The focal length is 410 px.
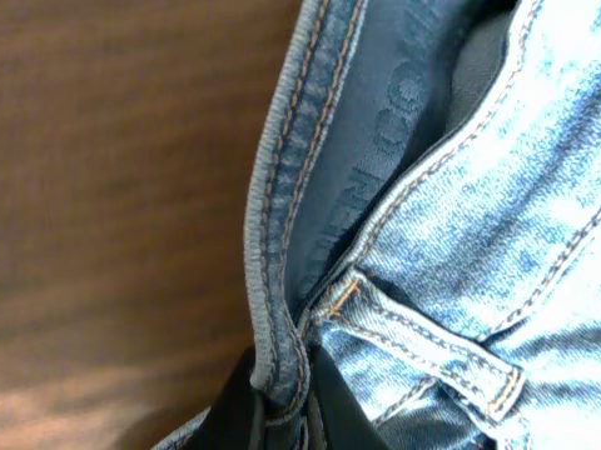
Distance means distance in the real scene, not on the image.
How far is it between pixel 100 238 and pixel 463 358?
89 millimetres

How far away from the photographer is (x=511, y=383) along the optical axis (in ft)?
0.34

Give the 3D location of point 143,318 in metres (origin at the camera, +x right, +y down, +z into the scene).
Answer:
(-0.036, 0.021, 0.091)

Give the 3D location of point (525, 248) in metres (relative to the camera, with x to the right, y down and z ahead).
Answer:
(0.051, 0.005, 0.095)

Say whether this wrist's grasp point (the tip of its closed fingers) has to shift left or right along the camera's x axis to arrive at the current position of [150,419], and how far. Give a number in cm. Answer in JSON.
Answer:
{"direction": "left", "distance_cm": 3.2}

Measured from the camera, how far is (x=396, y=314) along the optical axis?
94 millimetres

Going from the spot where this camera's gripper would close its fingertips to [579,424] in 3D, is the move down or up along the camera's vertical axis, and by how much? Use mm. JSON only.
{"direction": "down", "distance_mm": 20}

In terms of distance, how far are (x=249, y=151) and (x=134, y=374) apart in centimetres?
5.9

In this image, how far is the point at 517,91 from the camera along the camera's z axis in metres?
0.08

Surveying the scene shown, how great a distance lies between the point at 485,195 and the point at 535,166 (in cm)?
1.3

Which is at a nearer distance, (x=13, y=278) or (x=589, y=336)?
(x=13, y=278)

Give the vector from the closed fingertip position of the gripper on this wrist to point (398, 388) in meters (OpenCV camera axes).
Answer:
(0.028, 0.006, 0.005)

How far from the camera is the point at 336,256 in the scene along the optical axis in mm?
91

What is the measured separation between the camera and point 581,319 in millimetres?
103

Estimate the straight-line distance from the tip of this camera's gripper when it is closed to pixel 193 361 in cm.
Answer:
2.1

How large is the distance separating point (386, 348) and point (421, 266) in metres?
0.02

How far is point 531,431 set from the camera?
110 millimetres

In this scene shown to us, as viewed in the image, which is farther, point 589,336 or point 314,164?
point 589,336

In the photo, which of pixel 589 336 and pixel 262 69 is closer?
pixel 262 69

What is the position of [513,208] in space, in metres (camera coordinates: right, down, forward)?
(0.048, -0.004, 0.092)

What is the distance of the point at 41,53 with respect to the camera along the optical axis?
7.5 cm

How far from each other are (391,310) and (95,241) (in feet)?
0.22

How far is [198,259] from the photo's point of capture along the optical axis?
90mm

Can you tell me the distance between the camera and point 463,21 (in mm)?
85

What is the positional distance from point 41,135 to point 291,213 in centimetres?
5.2
